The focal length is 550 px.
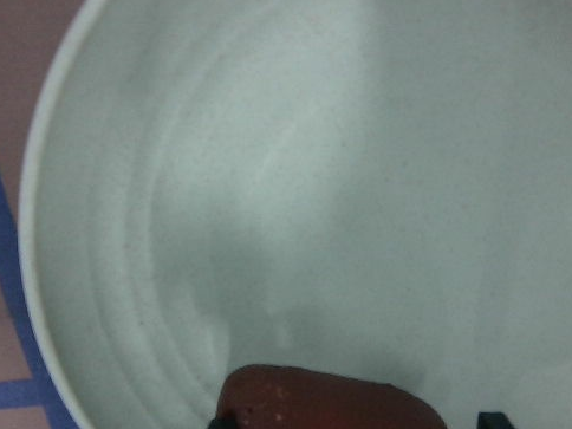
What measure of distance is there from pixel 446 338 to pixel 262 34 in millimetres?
95

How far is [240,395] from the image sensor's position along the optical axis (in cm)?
13.9

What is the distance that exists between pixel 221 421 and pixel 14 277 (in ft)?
0.24

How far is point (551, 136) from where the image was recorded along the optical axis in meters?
0.13

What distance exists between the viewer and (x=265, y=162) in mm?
139

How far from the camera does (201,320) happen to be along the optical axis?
153 millimetres

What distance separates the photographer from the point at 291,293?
15.1cm

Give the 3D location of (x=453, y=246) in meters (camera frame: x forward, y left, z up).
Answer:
(0.143, -0.044, -0.008)

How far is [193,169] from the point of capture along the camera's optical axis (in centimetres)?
13.9

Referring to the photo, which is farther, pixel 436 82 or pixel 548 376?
pixel 548 376

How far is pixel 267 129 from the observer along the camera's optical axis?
0.14 m

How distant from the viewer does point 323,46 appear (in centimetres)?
12.9

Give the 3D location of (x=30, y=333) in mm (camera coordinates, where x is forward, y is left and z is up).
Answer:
(165, 76, -35)

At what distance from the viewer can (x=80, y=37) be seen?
11.3 cm

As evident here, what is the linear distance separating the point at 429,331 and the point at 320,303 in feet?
0.10

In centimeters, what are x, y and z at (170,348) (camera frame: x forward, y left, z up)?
(15.2, 3.2, -3.7)

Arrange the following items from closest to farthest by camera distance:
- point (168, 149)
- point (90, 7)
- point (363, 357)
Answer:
1. point (90, 7)
2. point (168, 149)
3. point (363, 357)

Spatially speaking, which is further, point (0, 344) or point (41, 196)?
point (0, 344)

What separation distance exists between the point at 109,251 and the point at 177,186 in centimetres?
2.3

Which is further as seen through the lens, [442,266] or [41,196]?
[442,266]

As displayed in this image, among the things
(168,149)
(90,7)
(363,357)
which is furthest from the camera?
(363,357)

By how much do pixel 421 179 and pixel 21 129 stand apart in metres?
0.10

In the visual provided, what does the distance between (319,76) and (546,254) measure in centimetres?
7.6
